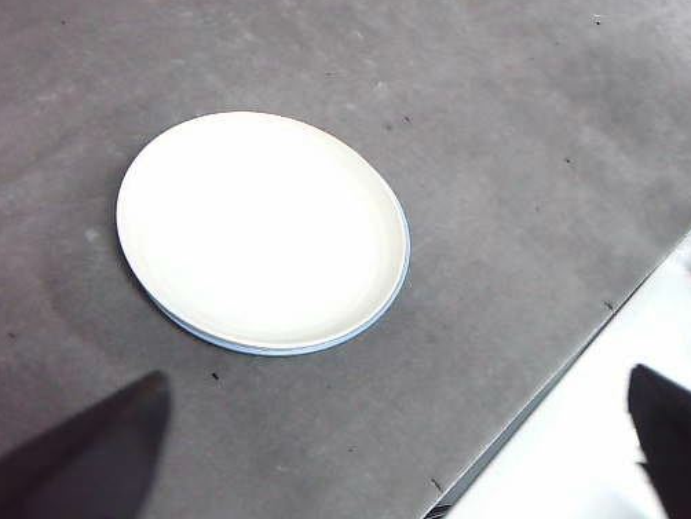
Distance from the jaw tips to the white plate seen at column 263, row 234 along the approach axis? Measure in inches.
13.2in

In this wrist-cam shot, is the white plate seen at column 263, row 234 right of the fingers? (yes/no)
no

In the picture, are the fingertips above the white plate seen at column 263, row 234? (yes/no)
no

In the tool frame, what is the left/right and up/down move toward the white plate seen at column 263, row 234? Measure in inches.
4.1in to the left, 3.7in down

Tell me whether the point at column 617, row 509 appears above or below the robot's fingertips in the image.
below

